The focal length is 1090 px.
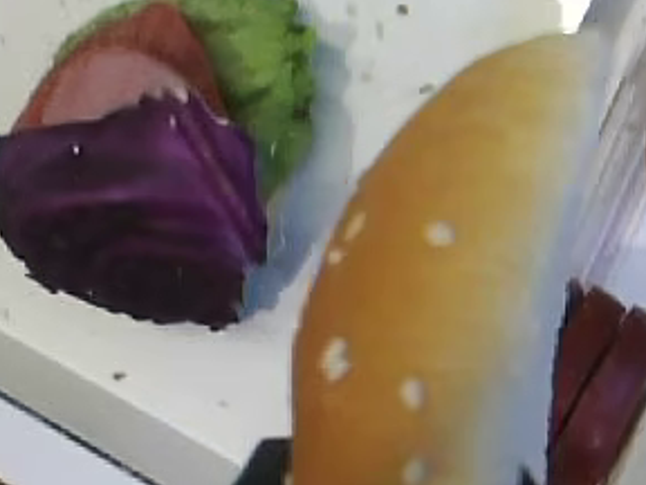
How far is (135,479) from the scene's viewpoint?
1.232 ft

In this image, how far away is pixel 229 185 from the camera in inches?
12.01

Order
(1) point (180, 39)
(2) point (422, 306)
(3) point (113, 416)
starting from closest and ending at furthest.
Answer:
(2) point (422, 306)
(1) point (180, 39)
(3) point (113, 416)

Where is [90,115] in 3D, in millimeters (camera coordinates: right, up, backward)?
(-69, 38, -329)

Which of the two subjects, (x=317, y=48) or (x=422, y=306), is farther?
(x=317, y=48)

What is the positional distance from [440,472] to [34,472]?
333 mm

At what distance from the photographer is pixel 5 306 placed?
0.396m

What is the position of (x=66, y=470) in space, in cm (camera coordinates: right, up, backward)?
(-8.8, -7.8, -38.6)

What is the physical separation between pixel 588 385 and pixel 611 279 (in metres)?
0.062

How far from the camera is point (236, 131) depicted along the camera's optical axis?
307 millimetres

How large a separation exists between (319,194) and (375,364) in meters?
0.264

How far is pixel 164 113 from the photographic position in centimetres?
31.1

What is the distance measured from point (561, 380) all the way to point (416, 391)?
0.184 m

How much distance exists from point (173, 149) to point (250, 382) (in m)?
0.088

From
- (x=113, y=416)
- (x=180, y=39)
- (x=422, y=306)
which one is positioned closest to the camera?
(x=422, y=306)

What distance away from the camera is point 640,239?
1.015 feet

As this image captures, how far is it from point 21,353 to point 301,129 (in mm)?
132

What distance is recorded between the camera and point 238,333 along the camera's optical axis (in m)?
0.358

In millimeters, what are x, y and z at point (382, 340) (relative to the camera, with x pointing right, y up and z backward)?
(5, -8, -84)

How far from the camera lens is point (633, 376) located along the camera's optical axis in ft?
0.849

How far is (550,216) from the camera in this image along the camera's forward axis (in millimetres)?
89

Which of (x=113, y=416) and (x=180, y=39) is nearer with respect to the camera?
(x=180, y=39)

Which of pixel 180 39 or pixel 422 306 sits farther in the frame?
pixel 180 39
